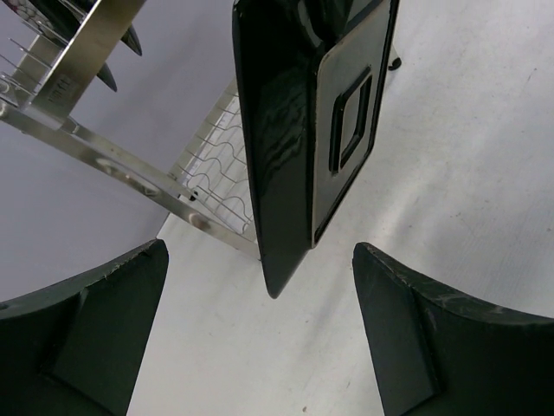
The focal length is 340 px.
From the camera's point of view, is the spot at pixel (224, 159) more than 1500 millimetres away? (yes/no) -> No
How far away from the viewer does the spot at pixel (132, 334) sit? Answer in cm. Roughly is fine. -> Approximately 12 centimetres
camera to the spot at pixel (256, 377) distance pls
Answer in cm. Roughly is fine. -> Approximately 48 centimetres
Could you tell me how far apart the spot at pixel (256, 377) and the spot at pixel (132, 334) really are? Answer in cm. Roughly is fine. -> Approximately 41 centimetres
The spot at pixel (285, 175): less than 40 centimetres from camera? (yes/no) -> Yes
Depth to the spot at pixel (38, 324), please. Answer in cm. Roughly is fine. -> Approximately 7 centimetres
